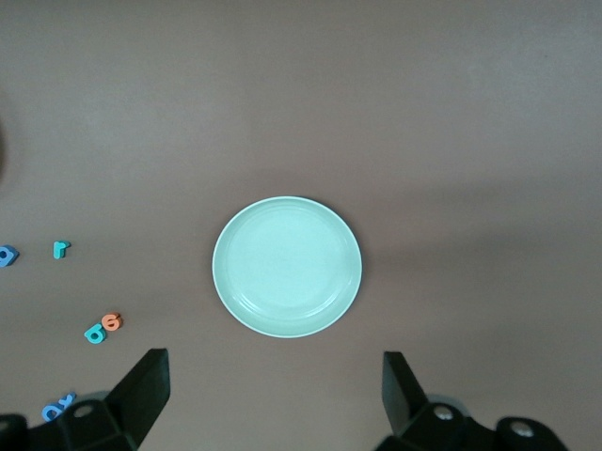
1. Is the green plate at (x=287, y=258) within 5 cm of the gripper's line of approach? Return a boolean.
true
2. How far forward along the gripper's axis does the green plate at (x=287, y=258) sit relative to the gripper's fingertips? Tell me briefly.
Looks like 33.9 cm.
